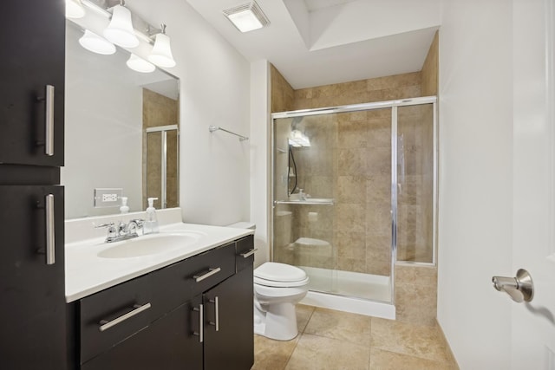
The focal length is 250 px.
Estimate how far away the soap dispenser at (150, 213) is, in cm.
135.5
